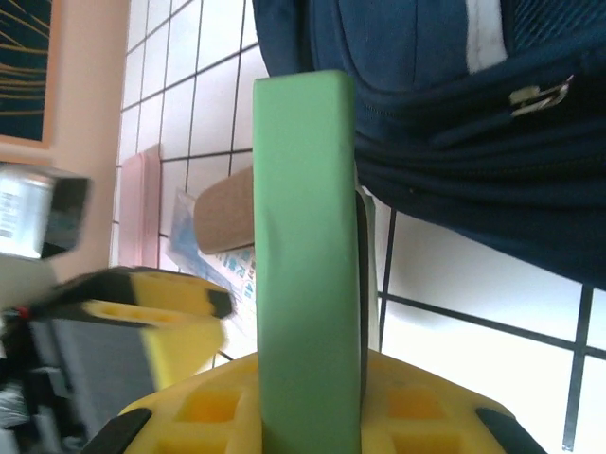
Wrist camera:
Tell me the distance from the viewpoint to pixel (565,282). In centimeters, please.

Approximately 15.8 centimeters

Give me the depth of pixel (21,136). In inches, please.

Approximately 24.4 inches

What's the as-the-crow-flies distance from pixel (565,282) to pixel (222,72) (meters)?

Approximately 0.362 meters

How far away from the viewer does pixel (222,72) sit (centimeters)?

Approximately 39.4 centimeters

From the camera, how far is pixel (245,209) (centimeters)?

Approximately 28.2 centimeters

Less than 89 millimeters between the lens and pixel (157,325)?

No

